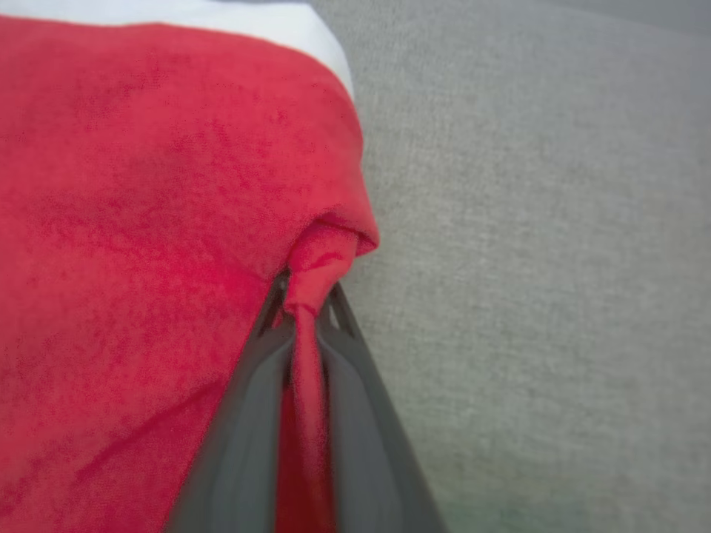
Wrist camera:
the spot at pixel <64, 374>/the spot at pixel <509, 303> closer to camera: The spot at pixel <64, 374>
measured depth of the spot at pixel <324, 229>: 10.5 cm
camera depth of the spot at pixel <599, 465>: 11.0 cm
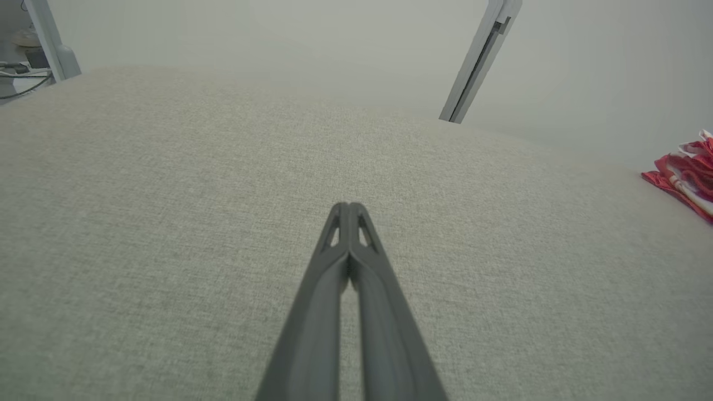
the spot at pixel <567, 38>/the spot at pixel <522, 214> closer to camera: The spot at pixel <522, 214>
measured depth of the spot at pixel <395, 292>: 6.7 cm
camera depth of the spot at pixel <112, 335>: 12.4 cm
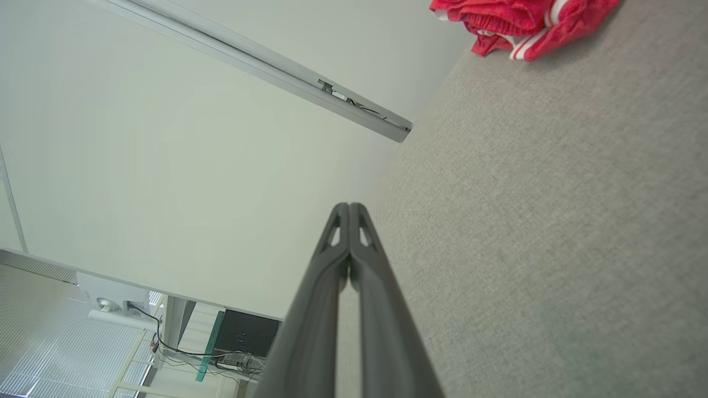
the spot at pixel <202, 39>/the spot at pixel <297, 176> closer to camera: The spot at pixel <202, 39>
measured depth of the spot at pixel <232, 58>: 60.7 cm
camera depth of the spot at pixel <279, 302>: 115.0 cm
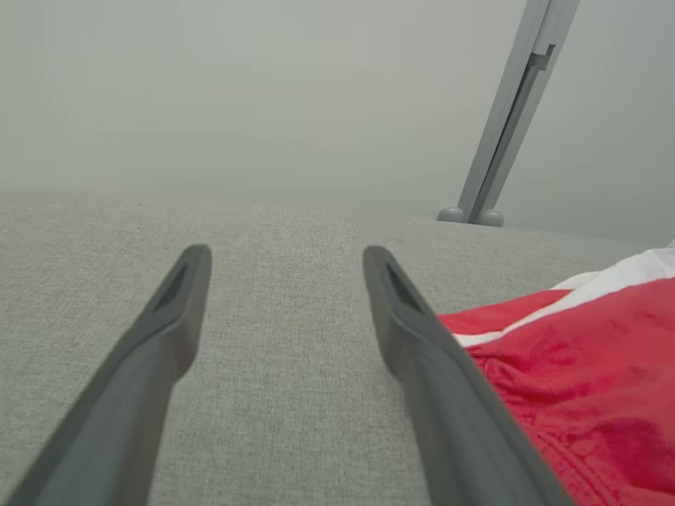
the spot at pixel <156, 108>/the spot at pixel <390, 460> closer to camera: The spot at pixel <390, 460>
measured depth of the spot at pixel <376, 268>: 9.6 cm
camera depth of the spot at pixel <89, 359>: 19.9 cm
